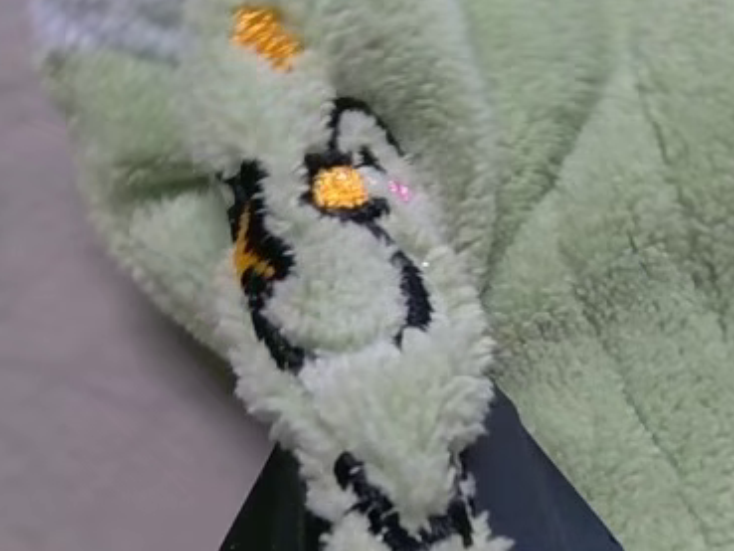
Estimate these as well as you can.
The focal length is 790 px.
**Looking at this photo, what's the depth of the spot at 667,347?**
9.3 centimeters

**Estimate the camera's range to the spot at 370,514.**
6.1 centimeters

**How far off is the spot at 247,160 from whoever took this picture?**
7.8 centimeters

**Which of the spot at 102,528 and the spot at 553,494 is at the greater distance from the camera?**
The spot at 102,528

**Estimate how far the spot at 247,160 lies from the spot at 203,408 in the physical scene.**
3.0 centimeters

